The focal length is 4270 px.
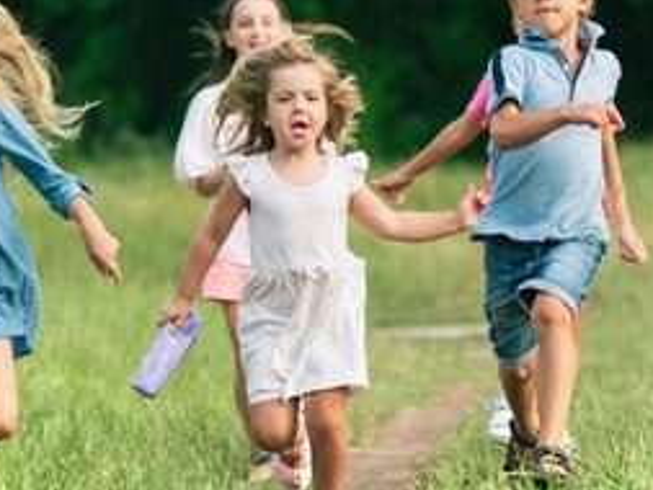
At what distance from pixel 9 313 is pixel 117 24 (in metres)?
51.5

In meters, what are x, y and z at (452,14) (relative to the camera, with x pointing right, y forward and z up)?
(2.01, 67.80, 3.67)

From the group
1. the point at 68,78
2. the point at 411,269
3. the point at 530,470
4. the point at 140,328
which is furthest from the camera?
the point at 68,78

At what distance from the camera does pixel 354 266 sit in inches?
553

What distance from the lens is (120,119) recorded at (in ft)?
213

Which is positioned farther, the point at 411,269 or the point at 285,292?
the point at 411,269

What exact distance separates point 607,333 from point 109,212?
995 cm

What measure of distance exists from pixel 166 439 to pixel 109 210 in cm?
1904

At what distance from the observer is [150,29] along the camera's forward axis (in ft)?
214

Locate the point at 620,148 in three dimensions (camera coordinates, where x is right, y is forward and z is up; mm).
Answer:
(3477, 50513, 1144)

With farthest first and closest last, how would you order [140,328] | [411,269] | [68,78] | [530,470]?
[68,78]
[411,269]
[140,328]
[530,470]

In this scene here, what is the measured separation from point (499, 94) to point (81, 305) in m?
10.5

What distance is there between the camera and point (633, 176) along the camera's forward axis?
43170 mm

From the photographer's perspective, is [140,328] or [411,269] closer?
[140,328]

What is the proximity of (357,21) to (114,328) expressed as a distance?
140 feet

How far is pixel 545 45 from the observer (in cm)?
1458

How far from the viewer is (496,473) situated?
49.8 feet

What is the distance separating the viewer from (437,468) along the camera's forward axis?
16097 mm

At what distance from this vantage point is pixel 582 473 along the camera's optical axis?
519 inches

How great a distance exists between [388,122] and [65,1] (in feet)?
24.4

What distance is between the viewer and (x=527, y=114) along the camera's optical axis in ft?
46.4

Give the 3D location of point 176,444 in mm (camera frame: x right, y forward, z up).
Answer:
(-598, 17088, -799)

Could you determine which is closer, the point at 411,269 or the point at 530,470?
the point at 530,470
